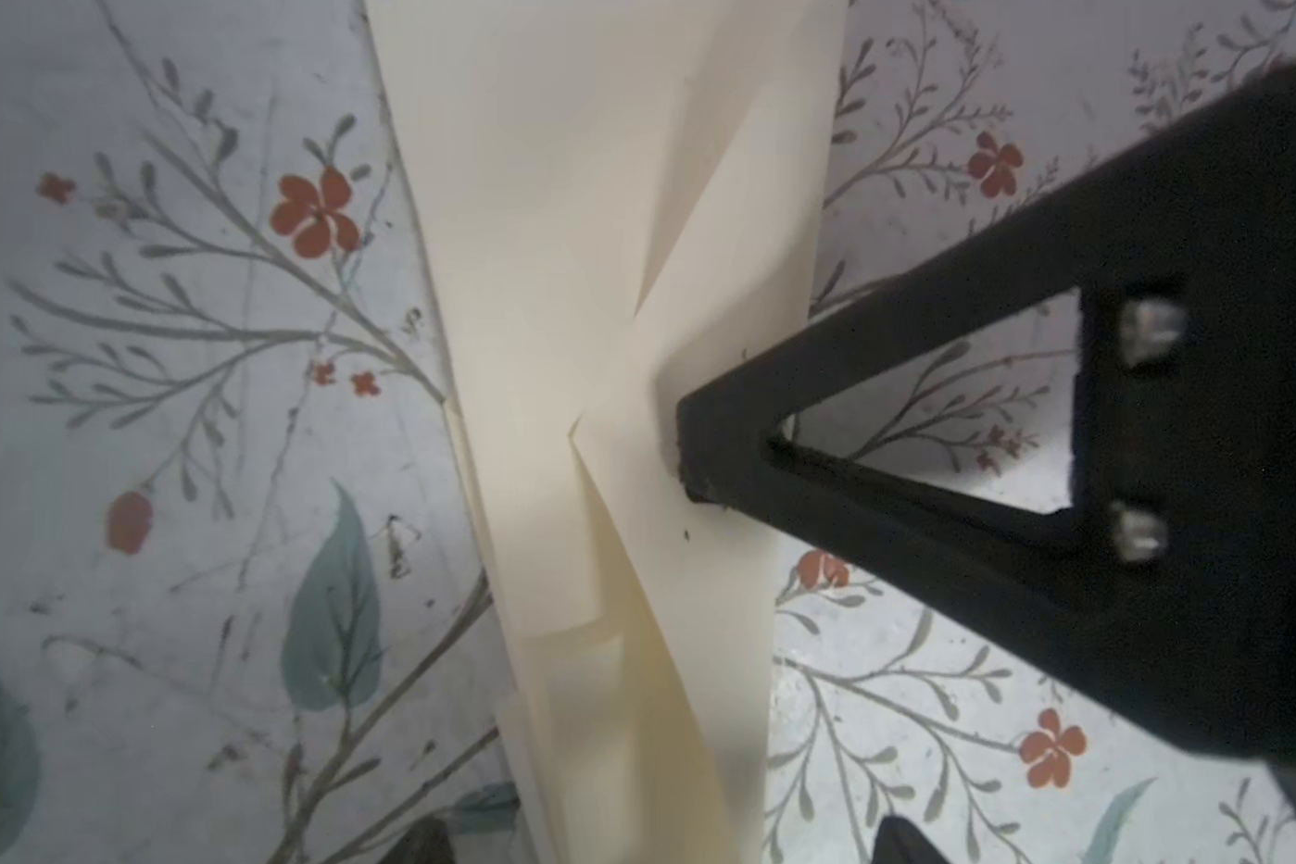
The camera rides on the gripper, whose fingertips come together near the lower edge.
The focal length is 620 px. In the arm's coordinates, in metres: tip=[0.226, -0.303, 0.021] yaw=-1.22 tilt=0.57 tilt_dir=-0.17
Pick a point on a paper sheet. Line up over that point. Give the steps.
Paper sheet: pixel (612, 130)
Spot straight below the gripper: (626, 803)
Gap right in the image ≈ -0.003 m
Gap up in the image ≈ 0.112 m
Image right, in the arm's axes = (cos(yaw), sin(yaw)) = (cos(-1.22), sin(-1.22)) = (0.344, -0.939)
Image up, in the arm's axes = (-sin(yaw), cos(yaw)) = (0.939, 0.344)
Move = gap right × image right + gap up × image up = -0.003 × (0.344, -0.939) + 0.112 × (0.939, 0.344) = (0.104, 0.041) m
Target = tip + move = (0.226, -0.303) + (0.104, 0.041) = (0.330, -0.262) m
Distance to move = √(0.104² + 0.041²) = 0.112 m
Lined up before the move (within 0.02 m)? 0.112 ≥ 0.02, so no
